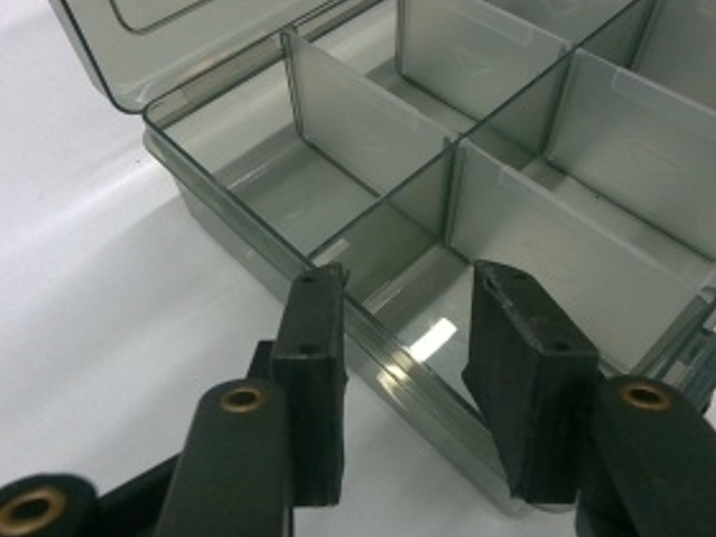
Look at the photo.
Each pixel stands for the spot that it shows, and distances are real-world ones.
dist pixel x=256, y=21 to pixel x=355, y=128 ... 4.0 cm
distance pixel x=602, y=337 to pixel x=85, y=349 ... 13.3 cm
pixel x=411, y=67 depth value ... 19.7 cm
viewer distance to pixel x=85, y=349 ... 14.9 cm
